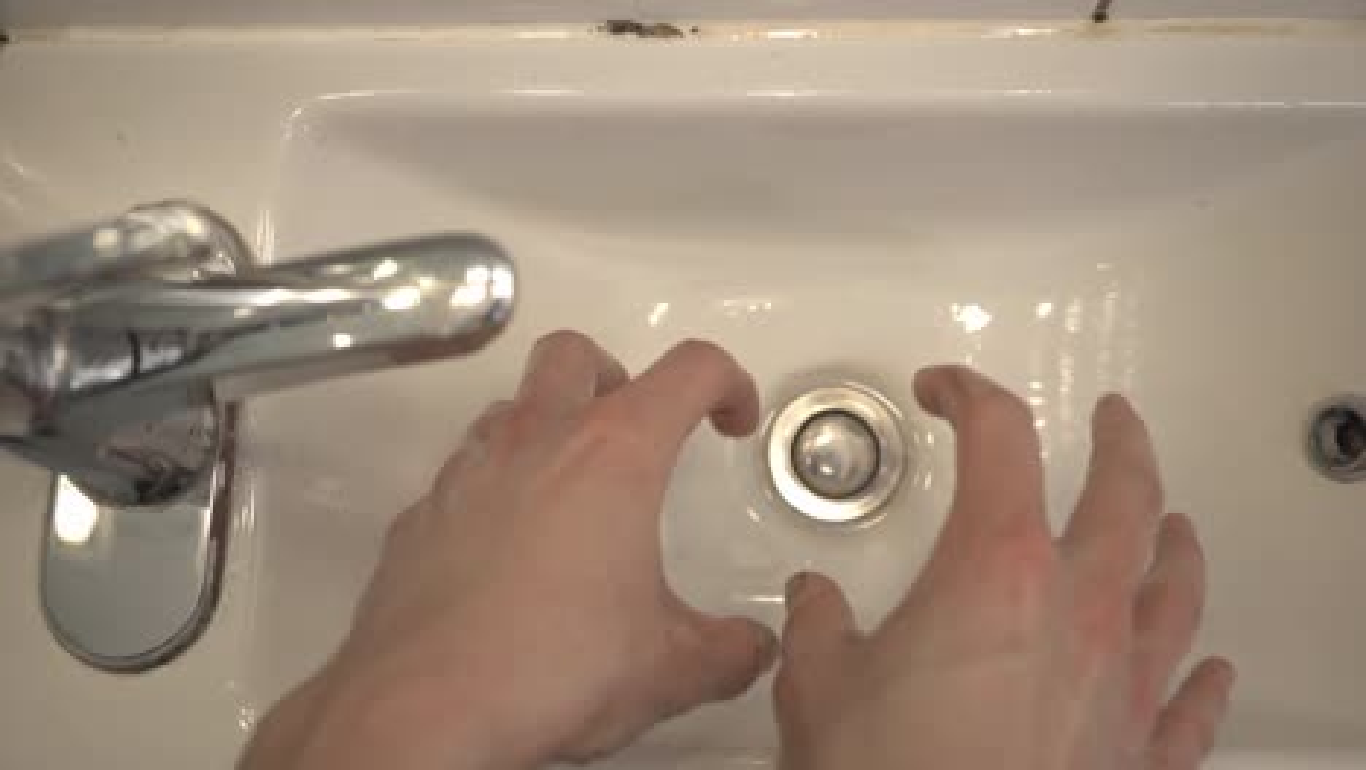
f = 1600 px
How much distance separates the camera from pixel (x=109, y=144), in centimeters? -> 63.8 cm
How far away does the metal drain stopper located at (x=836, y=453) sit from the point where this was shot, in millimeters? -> 710 mm
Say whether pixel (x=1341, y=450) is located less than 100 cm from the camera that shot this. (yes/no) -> yes
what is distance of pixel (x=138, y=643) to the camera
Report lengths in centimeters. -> 60.6 cm
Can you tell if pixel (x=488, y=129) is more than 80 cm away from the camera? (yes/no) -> no
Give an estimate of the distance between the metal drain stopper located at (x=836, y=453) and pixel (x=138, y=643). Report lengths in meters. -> 0.301 m
